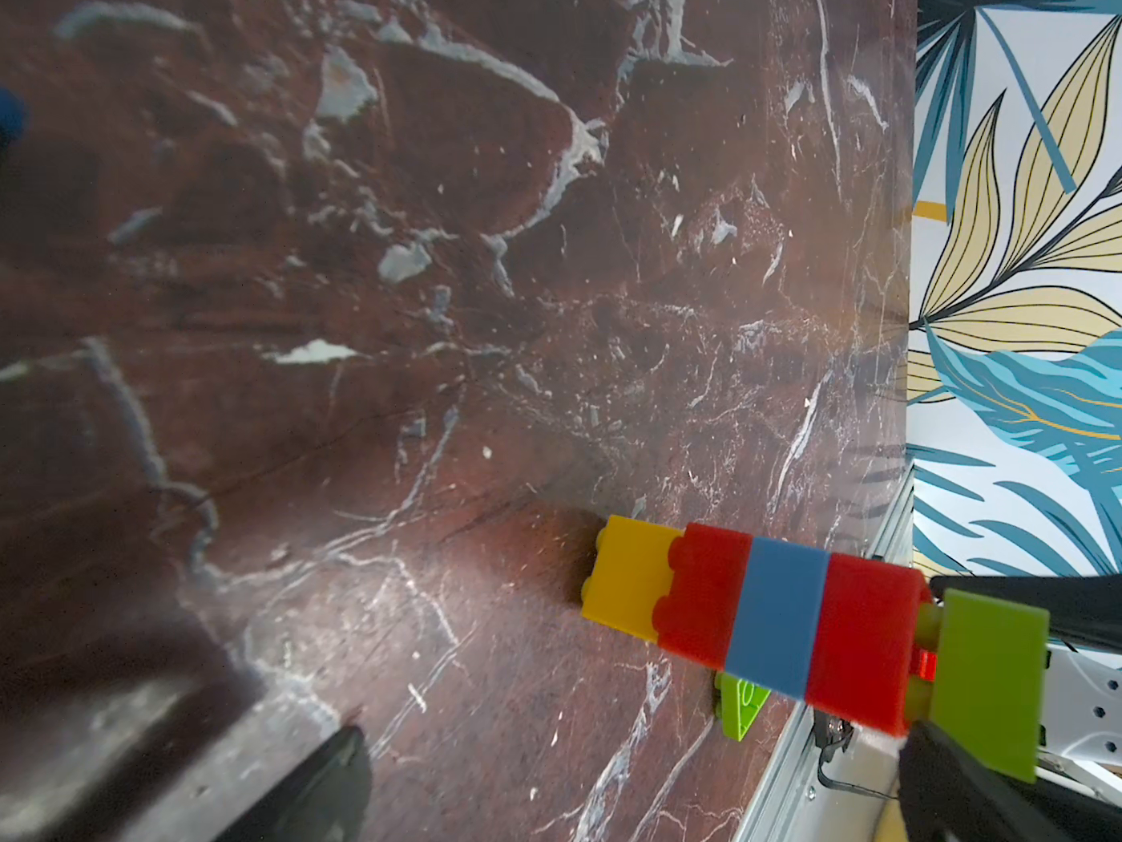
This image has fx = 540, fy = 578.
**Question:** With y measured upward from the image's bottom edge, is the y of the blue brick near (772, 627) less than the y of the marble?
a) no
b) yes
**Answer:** b

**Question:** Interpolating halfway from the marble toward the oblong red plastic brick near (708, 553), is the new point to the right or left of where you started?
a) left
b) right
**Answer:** b

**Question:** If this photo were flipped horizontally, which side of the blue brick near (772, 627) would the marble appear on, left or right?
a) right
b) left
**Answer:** a

